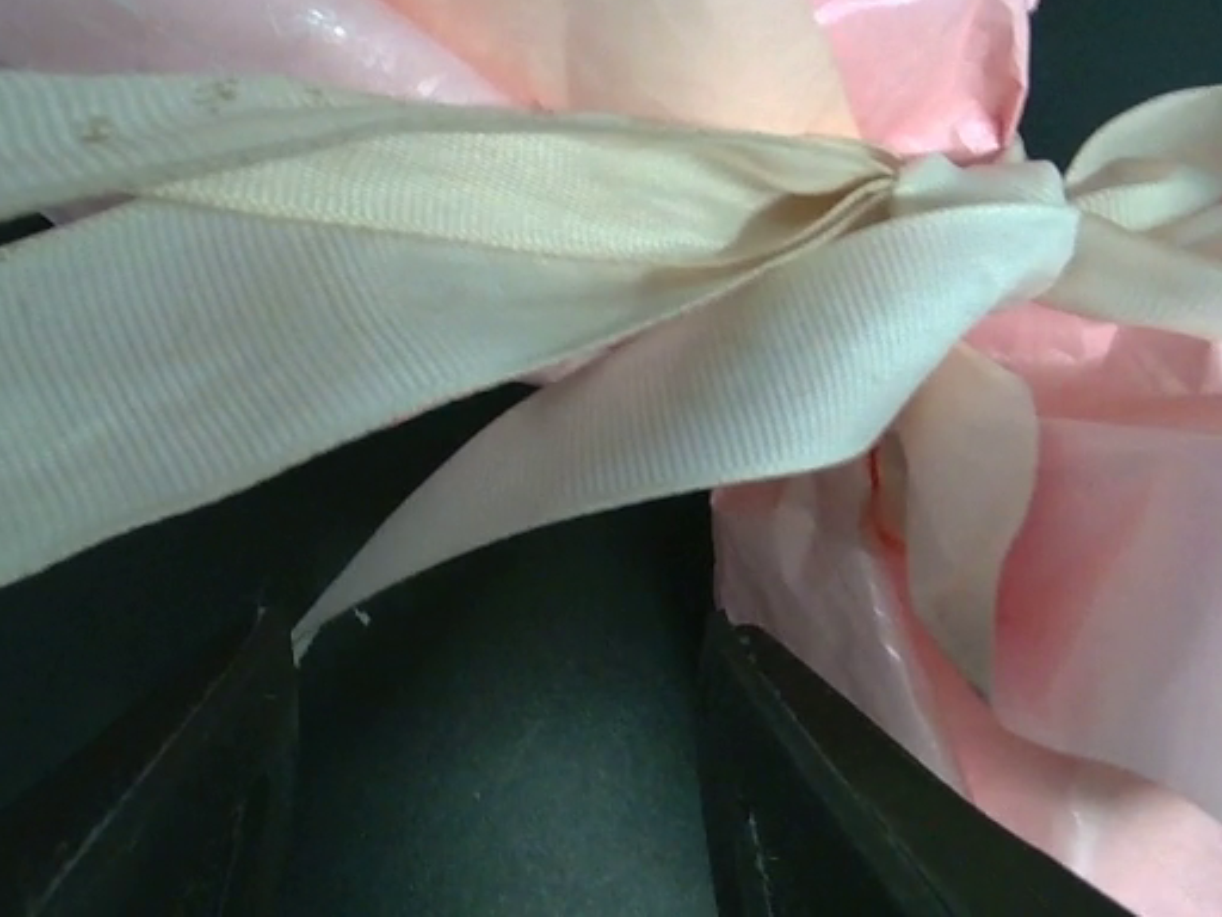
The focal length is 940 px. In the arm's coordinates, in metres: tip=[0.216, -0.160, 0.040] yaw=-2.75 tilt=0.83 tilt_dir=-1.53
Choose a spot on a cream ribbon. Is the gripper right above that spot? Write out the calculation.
Cream ribbon: pixel (328, 261)
Spot straight below the gripper: (409, 669)
Error right in the image ≈ -0.025 m
Error up in the image ≈ 0.031 m
Image right, in the arm's axes = (cos(yaw), sin(yaw)) = (cos(-2.75), sin(-2.75)) = (-0.924, -0.382)
Image up, in the arm's axes = (-sin(yaw), cos(yaw)) = (0.382, -0.924)
Move = error right · image right + error up · image up = -0.025 · (-0.924, -0.382) + 0.031 · (0.382, -0.924) = (0.035, -0.019) m
New position = tip + move = (0.216, -0.160) + (0.035, -0.019) = (0.251, -0.179) m
Length of the move = √(0.035² + (-0.019)²) = 0.040 m
Lined up (within 0.02 m)? 0.040 ≥ 0.02, so no
